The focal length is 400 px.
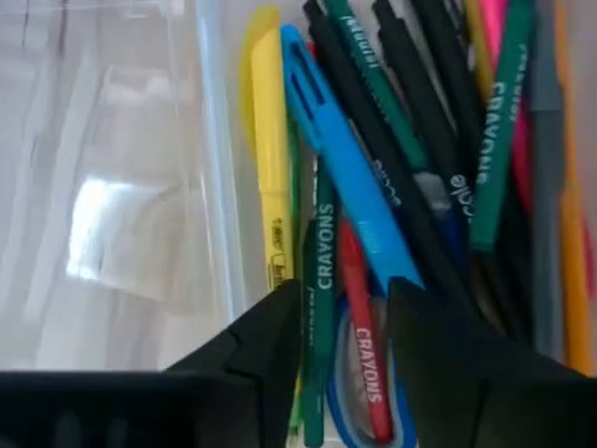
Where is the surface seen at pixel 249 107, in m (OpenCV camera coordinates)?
(-0.020, -0.047, 0.164)

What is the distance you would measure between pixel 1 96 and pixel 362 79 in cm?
17.8

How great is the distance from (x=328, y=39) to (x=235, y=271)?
0.099 metres

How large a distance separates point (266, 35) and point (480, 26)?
7.2 centimetres

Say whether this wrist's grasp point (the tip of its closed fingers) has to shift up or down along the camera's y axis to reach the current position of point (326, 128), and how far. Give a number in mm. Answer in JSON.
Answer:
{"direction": "up", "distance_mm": 52}

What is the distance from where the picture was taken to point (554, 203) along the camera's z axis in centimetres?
11.9

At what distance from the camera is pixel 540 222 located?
0.121 meters

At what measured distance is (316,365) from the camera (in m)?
0.141

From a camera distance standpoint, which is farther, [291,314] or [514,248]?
[514,248]

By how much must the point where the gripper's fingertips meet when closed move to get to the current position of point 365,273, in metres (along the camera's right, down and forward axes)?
(0.010, -0.003, 0.031)

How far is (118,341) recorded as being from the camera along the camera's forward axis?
0.193 m

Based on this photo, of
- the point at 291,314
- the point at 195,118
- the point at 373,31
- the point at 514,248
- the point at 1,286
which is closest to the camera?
the point at 291,314

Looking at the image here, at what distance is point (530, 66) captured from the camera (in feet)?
0.404

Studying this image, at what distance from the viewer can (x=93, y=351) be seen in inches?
7.75

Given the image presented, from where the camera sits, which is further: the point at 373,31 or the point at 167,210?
the point at 167,210

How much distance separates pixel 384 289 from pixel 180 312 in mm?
99

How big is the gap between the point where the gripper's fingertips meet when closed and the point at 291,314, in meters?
0.028

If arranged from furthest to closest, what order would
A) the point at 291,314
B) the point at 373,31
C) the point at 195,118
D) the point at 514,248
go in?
the point at 195,118
the point at 373,31
the point at 514,248
the point at 291,314

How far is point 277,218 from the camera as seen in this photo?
0.448 ft

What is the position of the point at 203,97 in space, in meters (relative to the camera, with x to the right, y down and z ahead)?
(-0.040, -0.054, 0.173)

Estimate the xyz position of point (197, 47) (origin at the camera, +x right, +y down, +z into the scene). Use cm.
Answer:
(-4.3, -7.4, 17.1)

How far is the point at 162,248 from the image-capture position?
183mm

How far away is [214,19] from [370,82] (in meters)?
0.077

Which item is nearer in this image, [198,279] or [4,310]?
[198,279]

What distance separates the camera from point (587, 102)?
13.6 centimetres

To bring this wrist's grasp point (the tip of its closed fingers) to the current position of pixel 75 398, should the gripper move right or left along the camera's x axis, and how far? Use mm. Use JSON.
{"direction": "left", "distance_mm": 33}
